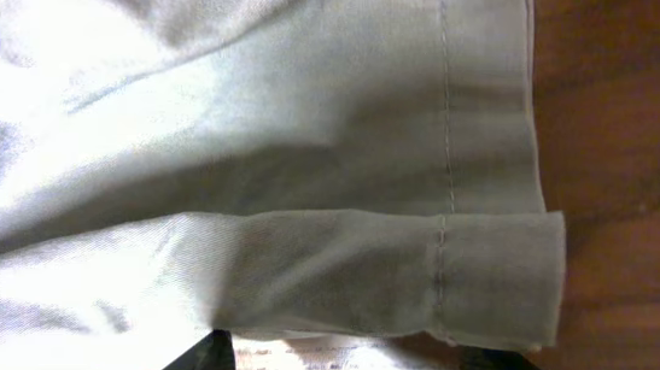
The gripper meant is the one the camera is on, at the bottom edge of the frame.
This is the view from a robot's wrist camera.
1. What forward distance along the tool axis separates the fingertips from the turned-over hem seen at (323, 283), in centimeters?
0.9
